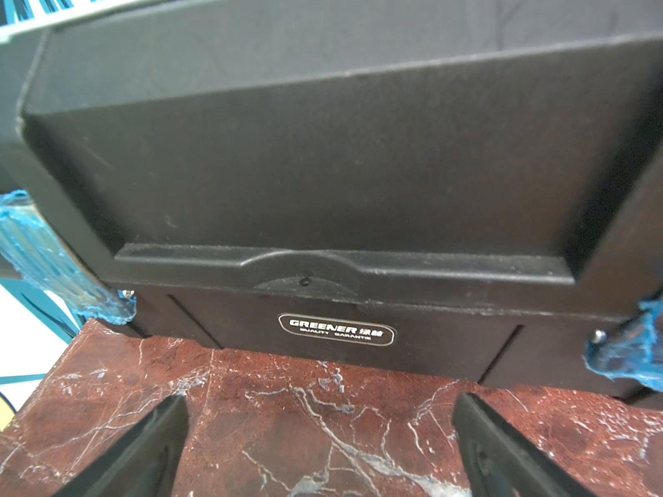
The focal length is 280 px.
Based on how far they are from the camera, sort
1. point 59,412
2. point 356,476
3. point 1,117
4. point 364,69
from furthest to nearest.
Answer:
point 59,412 > point 356,476 > point 1,117 > point 364,69

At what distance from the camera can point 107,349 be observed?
0.22 m

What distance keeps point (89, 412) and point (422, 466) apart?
8.67 inches

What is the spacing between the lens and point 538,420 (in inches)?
6.15

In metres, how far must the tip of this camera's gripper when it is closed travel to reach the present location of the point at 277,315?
0.05

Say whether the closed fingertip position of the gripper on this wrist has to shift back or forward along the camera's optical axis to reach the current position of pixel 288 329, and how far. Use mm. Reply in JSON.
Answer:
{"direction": "forward", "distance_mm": 56}

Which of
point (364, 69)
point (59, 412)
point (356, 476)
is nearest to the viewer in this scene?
point (364, 69)

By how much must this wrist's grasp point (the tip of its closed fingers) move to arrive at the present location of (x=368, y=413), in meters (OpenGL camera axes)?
(0.026, -0.042, -0.073)

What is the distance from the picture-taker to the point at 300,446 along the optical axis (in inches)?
6.31

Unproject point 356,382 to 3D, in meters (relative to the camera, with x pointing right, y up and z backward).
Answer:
(0.016, -0.081, -0.180)

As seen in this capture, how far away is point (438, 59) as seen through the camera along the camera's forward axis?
0.06 m

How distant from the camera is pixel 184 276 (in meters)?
0.12

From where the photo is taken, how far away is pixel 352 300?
0.11 metres

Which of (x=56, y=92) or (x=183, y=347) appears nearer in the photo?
(x=56, y=92)

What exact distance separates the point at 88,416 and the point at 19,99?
0.20m

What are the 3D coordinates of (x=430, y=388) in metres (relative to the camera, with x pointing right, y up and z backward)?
(0.060, -0.080, -0.173)

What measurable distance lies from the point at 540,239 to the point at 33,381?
0.40 metres

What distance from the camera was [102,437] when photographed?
175 mm

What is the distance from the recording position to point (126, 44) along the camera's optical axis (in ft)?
0.26

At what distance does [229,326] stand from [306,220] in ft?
0.34

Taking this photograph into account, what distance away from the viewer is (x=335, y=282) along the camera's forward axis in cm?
10.4

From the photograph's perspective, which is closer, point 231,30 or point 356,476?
point 231,30

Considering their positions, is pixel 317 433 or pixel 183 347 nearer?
pixel 317 433

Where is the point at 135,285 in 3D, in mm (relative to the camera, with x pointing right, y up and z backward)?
(-92, -16, -126)

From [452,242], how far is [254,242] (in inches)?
2.63

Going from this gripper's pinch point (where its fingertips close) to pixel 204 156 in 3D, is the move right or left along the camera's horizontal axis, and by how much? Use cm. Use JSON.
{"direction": "left", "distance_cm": 3.4}

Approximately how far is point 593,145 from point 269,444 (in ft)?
0.62
